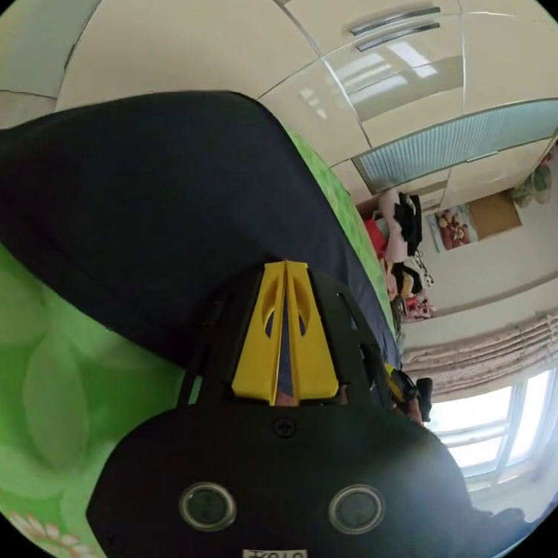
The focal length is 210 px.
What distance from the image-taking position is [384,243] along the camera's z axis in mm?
1323

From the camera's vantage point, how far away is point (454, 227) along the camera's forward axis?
5.638 feet

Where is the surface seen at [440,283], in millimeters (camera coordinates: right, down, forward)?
(1707, 72, 1839)

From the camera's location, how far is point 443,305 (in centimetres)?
180.7

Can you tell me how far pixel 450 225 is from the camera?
1.743 metres

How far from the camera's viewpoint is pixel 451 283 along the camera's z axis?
1768 mm

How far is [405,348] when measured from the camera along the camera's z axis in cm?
194.9

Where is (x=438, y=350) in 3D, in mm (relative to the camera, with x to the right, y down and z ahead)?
(1592, 731, 1684)

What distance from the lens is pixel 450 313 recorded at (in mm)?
1757

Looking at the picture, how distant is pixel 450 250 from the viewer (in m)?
1.771

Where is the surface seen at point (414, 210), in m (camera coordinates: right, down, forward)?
(0.888, -0.434, 1.161)

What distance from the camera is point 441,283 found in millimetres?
1832
